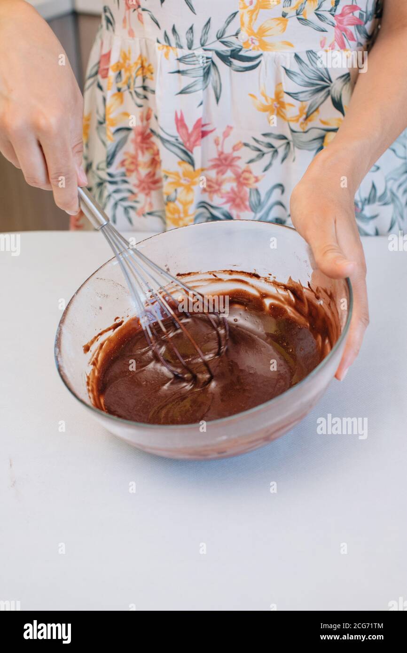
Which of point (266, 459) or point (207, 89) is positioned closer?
point (266, 459)

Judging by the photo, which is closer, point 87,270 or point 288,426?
point 288,426

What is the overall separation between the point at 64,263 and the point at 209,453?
469mm

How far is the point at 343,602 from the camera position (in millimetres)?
486

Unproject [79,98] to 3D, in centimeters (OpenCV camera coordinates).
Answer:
(-14, -26, 68)

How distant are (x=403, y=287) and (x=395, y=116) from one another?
0.77 ft

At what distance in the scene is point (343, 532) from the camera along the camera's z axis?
53cm

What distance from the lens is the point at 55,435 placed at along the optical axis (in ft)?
2.12

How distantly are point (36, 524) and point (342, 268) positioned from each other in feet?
1.25

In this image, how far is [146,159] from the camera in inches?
39.8

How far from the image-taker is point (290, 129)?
926 millimetres

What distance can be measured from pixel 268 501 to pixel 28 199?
1446 millimetres

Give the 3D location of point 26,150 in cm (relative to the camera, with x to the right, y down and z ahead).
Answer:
(-19, -19, 62)

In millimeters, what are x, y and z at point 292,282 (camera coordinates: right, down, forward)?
(111, -55, 732)

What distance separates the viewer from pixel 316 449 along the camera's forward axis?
597 millimetres

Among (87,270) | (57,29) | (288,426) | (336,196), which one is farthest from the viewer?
(57,29)

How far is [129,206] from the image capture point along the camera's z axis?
1058 millimetres

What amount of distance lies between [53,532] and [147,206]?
647 mm

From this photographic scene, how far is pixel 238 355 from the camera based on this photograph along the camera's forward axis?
665mm

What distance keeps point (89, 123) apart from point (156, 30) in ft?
0.81

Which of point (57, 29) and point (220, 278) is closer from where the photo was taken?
point (220, 278)

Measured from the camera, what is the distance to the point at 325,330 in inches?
26.3

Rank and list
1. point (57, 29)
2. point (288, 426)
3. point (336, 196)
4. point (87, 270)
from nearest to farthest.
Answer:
point (288, 426) → point (336, 196) → point (87, 270) → point (57, 29)
